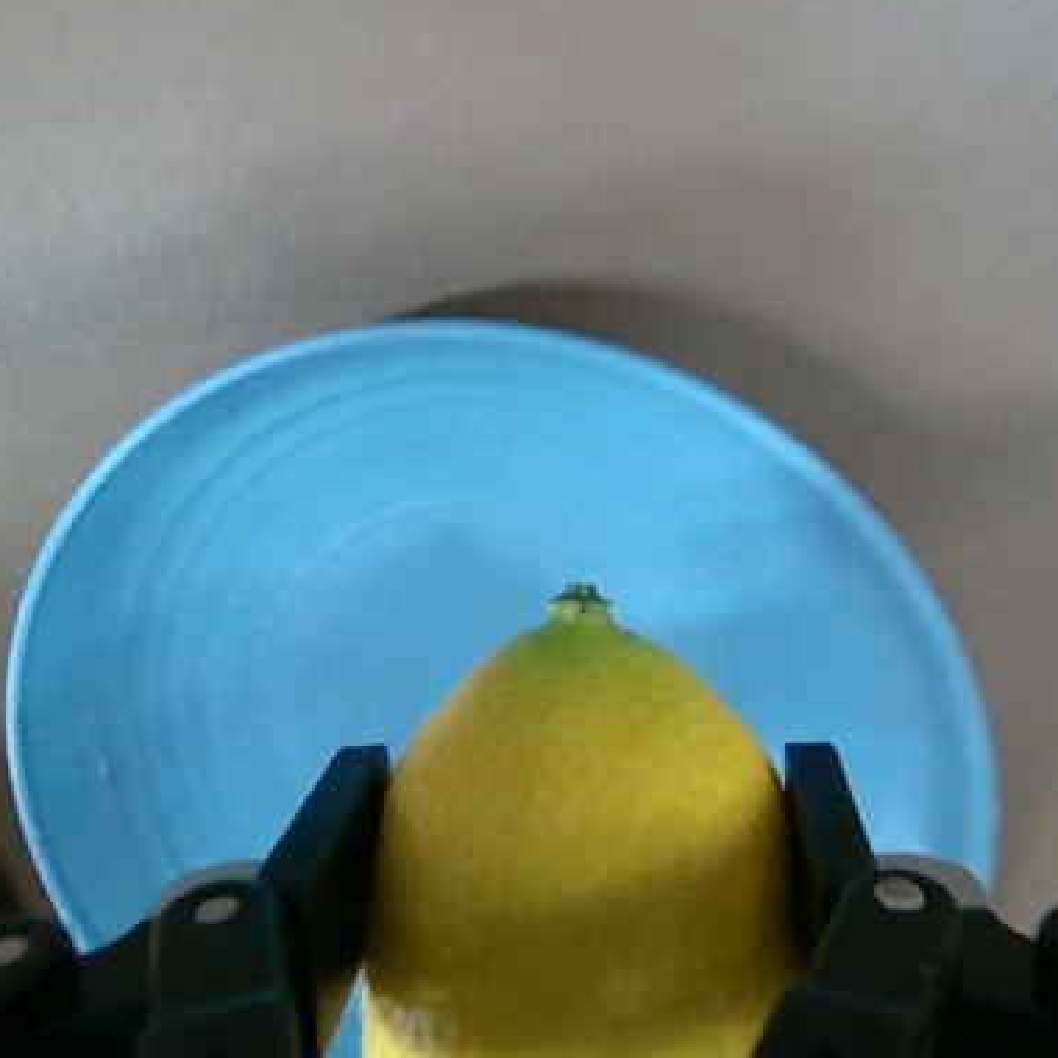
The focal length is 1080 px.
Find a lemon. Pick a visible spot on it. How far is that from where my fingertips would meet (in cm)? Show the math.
Where the fingertips would meet: pixel (587, 786), depth ≈ 16.4 cm
Lemon: pixel (580, 875), depth ≈ 12.6 cm
Ahead = object depth - fingertip depth = 12.6 - 16.4 = -3.8 cm
Right of the fingertips ≈ 0.2 cm
Down from the fingertips ≈ -0.3 cm
Total distance = √(ahead² + right² + down²) = √((-3.8)² + 0.2² + (-0.3)²) = 3.8 cm
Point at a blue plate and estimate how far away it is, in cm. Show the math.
Pixel: (327, 530)
Opposite edges: (12, 650), (926, 584)
Size in pixels = √((926 - 12)² + (650 - 584)²) = 916 px
Real size ≈ 18.5 cm
Depth = focal length · real size / size in pixels = 1080 · 18.5 / 916 = 21.8 cm
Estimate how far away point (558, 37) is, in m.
0.203
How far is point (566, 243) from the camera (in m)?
0.212
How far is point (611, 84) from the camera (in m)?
0.204
